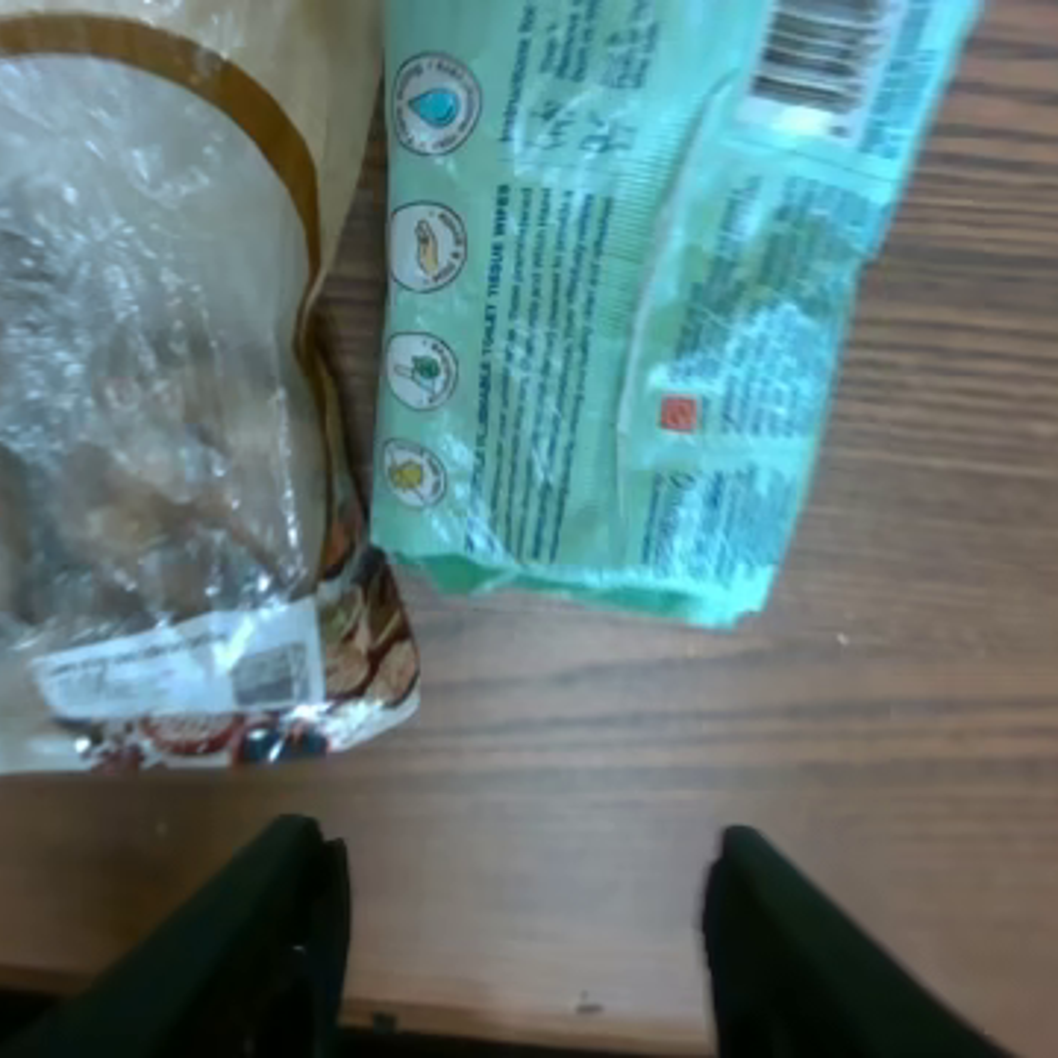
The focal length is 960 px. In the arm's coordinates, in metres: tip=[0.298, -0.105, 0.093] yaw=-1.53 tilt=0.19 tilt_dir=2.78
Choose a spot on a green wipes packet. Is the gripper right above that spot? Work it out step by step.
Green wipes packet: pixel (653, 145)
Spot straight below the gripper: (548, 470)
Error right in the image ≈ 0.013 m
Error up in the image ≈ 0.050 m
Image right, in the arm's axes = (cos(yaw), sin(yaw)) = (cos(-1.53), sin(-1.53)) = (0.041, -0.999)
Image up, in the arm's axes = (-sin(yaw), cos(yaw)) = (0.999, 0.041)
Move = error right × image right + error up × image up = 0.013 × (0.041, -0.999) + 0.050 × (0.999, 0.041) = (0.050, -0.011) m
New position = tip + move = (0.298, -0.105) + (0.050, -0.011) = (0.348, -0.116) m
Length of the move = √(0.050² + (-0.011)²) = 0.051 m
Lined up (within 0.02 m)? 0.051 ≥ 0.02, so no
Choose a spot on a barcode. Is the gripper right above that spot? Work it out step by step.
Barcode: pixel (268, 674)
Spot straight below the gripper: (548, 470)
Error right in the image ≈ -0.053 m
Error up in the image ≈ -0.049 m
Image right, in the arm's axes = (cos(yaw), sin(yaw)) = (cos(-1.53), sin(-1.53)) = (0.041, -0.999)
Image up, in the arm's axes = (-sin(yaw), cos(yaw)) = (0.999, 0.041)
Move = error right × image right + error up × image up = -0.053 × (0.041, -0.999) + (-0.049) × (0.999, 0.041) = (-0.051, 0.051) m
New position = tip + move = (0.298, -0.105) + (-0.051, 0.051) = (0.247, -0.054) m
Length of the move = √((-0.051)² + 0.051²) = 0.072 m
Lined up (within 0.02 m)? 0.072 ≥ 0.02, so no
